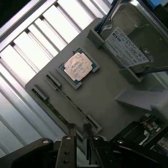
> how wide would u say the square silver-topped processor chip at <78, 67> is
A: 0.05m
B: 0.09m
C: 0.03m
A
